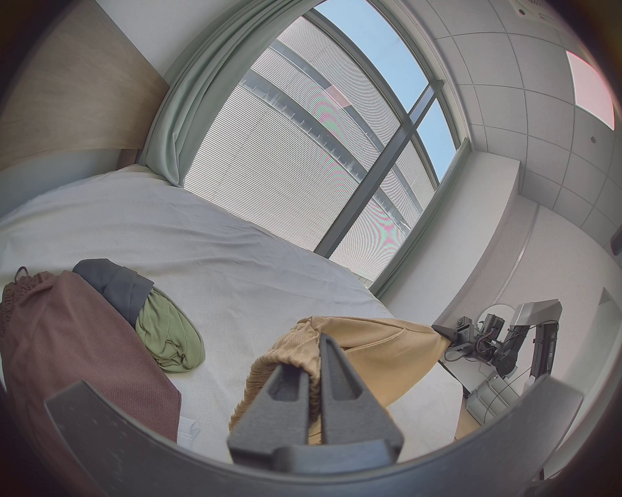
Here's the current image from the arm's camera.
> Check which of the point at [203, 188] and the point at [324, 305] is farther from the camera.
point at [203, 188]
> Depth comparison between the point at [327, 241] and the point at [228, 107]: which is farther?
point at [327, 241]
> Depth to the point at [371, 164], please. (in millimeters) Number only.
1497
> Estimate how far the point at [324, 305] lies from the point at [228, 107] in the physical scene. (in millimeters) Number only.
1259
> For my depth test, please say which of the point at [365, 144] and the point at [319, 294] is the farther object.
point at [365, 144]
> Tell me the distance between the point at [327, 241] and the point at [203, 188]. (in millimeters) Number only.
1139
